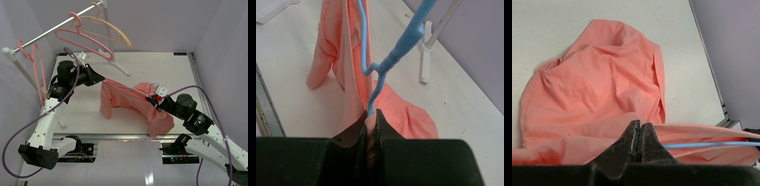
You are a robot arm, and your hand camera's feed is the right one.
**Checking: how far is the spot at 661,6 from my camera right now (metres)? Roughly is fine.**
0.68 m

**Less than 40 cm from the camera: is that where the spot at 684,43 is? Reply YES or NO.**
NO

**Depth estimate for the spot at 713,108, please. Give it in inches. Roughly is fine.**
30 in

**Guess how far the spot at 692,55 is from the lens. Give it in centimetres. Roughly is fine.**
74 cm

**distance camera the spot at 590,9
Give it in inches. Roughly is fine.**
21 in

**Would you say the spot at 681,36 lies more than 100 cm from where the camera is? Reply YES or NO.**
NO

